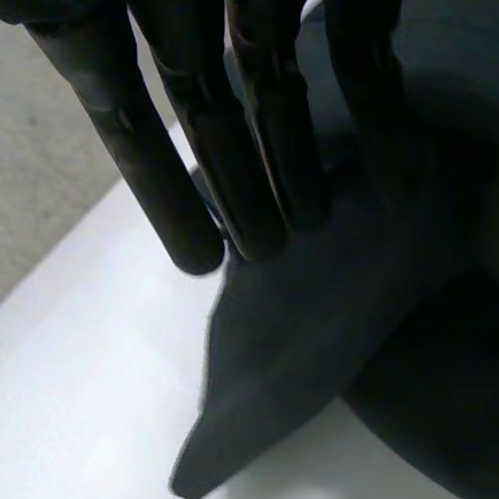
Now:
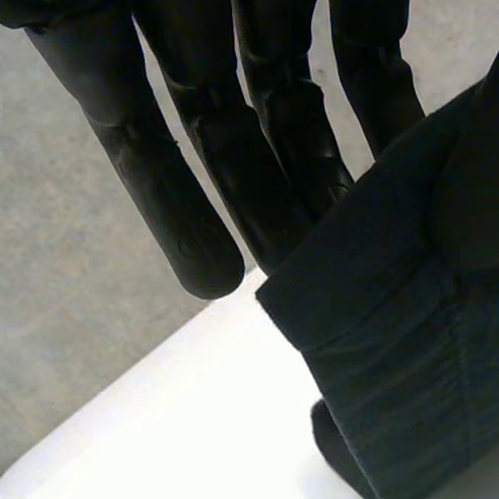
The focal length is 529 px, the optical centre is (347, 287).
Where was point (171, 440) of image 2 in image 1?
[102, 337]
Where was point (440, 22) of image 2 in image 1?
out of view
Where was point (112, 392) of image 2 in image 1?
[7, 308]
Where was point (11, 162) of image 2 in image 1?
out of view
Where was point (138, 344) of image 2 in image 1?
[28, 249]
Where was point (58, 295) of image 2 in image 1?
out of view
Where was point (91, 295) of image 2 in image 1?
out of view
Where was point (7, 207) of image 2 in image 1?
out of view
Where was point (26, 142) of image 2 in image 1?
out of view
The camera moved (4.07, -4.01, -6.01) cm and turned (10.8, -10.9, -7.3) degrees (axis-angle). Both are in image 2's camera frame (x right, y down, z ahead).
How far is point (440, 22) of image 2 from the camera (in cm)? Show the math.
In image 1: out of view, so can't triangulate
Depth by eye ≈ 76.0 cm
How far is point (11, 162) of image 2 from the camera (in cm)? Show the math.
In image 1: out of view, so can't triangulate
Depth by eye ≈ 60.4 cm
